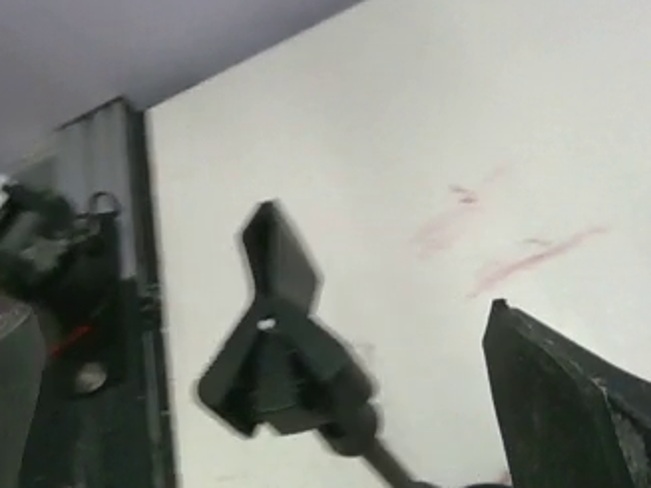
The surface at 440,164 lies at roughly 0.67 m from the camera.
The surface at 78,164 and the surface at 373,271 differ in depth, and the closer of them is the surface at 373,271.
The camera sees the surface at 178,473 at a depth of 0.60 m.
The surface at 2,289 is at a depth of 0.66 m.
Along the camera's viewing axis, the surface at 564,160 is 0.62 m out.
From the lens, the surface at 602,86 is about 0.65 m away.
